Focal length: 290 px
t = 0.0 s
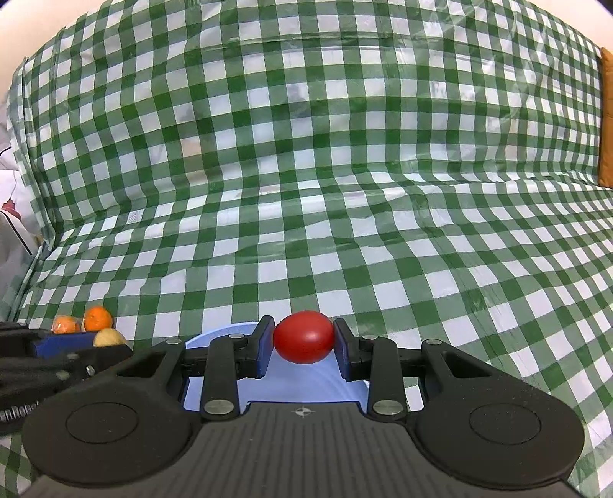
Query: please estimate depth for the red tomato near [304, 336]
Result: 129 mm
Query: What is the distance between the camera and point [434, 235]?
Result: 356 mm
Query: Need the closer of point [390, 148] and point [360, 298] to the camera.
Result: point [360, 298]
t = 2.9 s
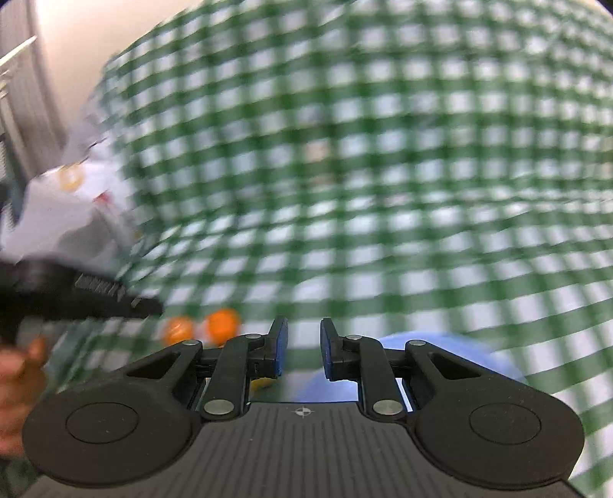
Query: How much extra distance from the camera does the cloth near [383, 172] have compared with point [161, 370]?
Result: 378 mm
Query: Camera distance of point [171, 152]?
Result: 471 mm
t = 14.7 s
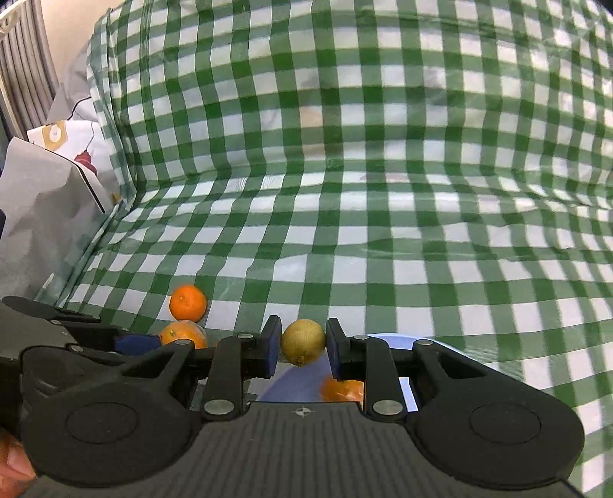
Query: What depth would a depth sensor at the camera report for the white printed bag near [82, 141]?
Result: 385 mm
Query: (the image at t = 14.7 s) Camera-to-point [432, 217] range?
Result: 329 mm
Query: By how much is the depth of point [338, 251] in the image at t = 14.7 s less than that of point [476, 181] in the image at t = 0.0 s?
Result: 141 mm
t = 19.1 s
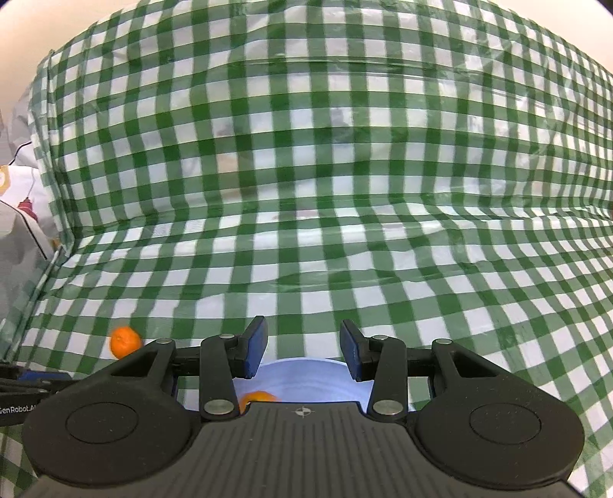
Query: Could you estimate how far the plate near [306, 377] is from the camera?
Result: 243 mm
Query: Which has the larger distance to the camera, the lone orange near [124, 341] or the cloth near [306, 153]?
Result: the cloth
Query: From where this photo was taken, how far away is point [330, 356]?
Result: 271 mm
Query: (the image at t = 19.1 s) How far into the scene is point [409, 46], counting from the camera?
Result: 352 mm
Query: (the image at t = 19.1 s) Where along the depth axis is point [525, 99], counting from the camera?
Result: 371 mm
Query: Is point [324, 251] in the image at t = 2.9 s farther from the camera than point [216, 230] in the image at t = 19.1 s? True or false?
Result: false
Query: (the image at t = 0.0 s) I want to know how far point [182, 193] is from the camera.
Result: 460 mm
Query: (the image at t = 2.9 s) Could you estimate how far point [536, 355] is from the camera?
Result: 196 mm
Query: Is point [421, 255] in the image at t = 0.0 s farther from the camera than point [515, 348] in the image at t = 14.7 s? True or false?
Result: true
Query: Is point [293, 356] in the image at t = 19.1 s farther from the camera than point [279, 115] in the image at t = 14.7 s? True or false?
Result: false
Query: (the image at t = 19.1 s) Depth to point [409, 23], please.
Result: 331 mm
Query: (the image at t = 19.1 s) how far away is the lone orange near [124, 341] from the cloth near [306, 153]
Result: 369 mm
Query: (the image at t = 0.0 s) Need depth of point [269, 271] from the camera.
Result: 333 mm
